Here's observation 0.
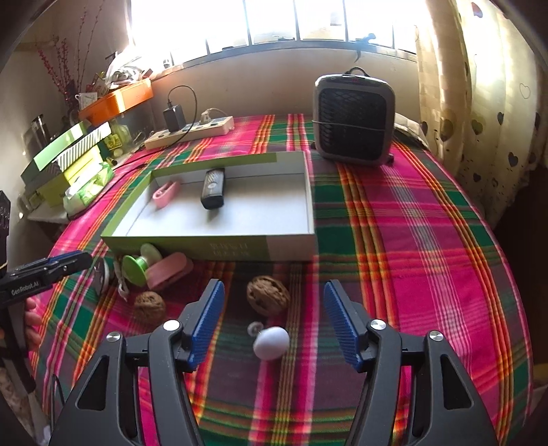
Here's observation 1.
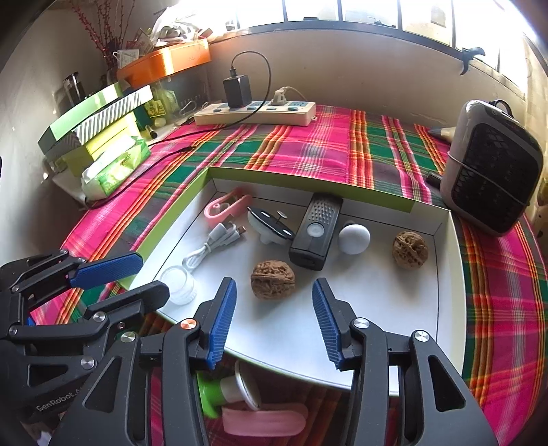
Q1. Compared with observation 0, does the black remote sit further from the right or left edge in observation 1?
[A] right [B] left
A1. [B] left

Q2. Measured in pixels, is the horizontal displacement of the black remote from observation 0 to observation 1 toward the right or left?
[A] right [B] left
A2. [A] right

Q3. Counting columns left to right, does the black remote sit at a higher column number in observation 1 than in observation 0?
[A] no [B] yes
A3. [B] yes

